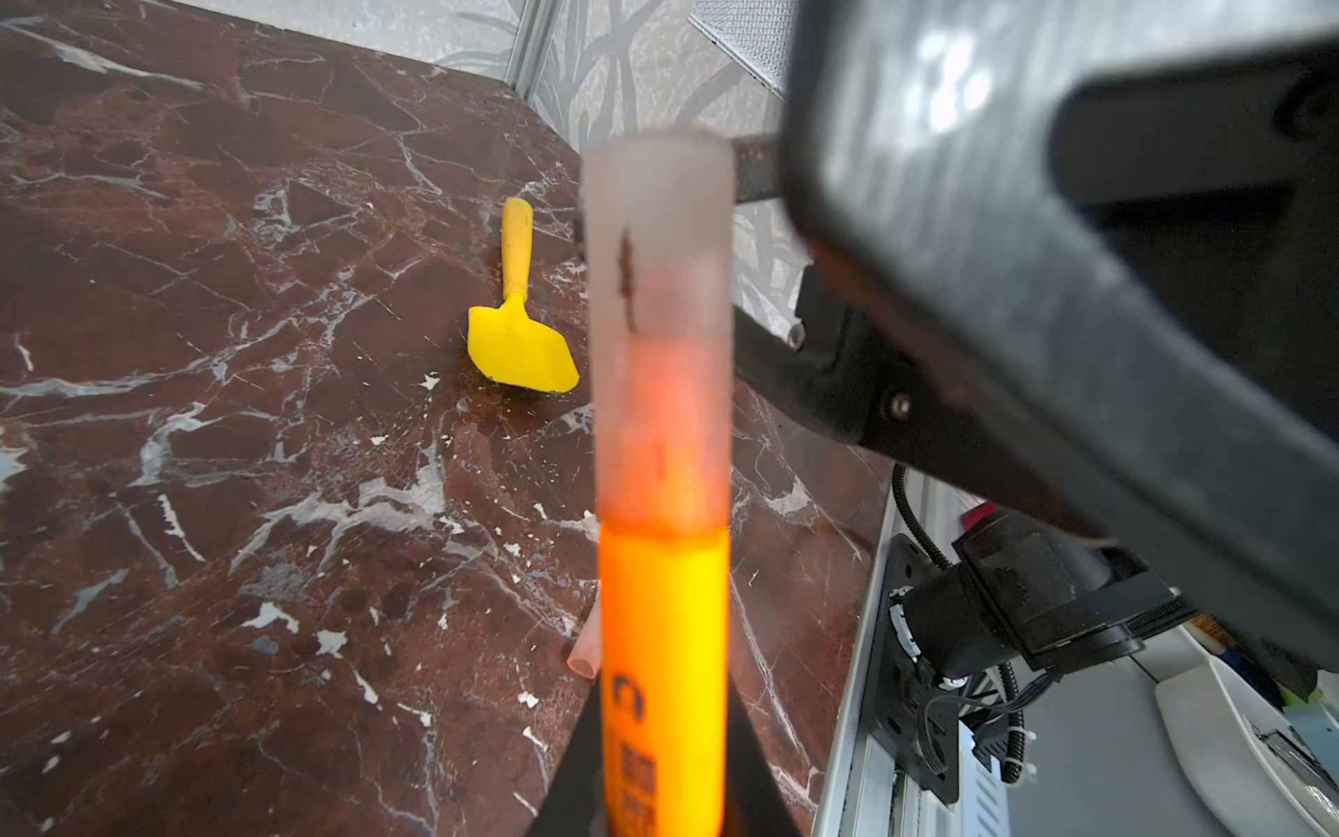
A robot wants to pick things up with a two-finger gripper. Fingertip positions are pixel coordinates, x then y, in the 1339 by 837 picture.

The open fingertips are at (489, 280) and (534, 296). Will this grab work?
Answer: Yes

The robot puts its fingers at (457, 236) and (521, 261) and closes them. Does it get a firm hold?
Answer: No

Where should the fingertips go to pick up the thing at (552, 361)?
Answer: [[486, 291], [538, 309]]

